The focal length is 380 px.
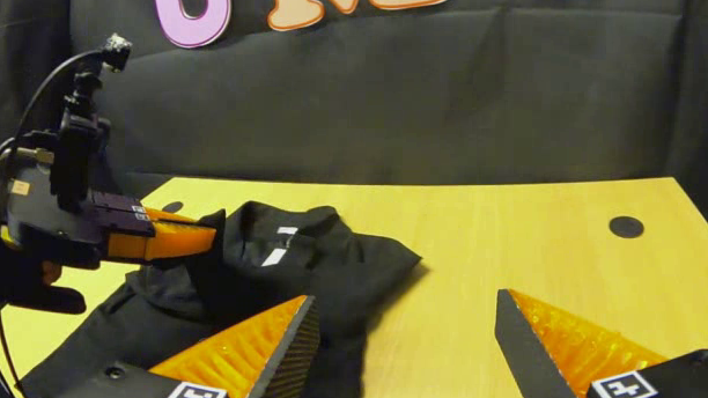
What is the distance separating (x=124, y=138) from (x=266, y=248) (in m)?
0.774

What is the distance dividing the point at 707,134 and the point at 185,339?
0.927 metres

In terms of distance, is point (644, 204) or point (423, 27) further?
point (423, 27)

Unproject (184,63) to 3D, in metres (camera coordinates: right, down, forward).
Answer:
(-0.411, -0.354, 0.789)

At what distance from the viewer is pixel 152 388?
0.075 meters

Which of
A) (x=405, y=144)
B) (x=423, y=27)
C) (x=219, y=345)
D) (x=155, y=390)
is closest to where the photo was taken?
(x=155, y=390)

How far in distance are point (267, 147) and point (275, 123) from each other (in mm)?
69

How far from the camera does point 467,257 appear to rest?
47.3 centimetres

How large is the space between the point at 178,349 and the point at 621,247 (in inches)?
22.74

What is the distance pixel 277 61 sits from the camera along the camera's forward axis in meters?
0.708

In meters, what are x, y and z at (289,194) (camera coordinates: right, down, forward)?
(-0.125, -0.009, 0.734)

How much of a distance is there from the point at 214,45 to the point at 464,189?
62.6cm

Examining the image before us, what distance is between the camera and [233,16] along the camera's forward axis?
27.21 inches

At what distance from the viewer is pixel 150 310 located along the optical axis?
45.2 centimetres

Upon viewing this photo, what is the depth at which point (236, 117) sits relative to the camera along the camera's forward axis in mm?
807

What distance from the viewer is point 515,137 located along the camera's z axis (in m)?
0.615

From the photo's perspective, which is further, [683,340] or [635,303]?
[635,303]

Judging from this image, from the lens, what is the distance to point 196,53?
0.765 m

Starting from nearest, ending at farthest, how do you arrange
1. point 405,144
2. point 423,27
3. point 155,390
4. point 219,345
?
1. point 155,390
2. point 219,345
3. point 423,27
4. point 405,144

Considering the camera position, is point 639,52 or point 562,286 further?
point 639,52

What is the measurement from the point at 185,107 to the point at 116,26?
40.0cm

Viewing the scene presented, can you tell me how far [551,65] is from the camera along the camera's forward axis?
20.99 inches

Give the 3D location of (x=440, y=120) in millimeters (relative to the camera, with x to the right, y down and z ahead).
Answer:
(152, -158, 652)
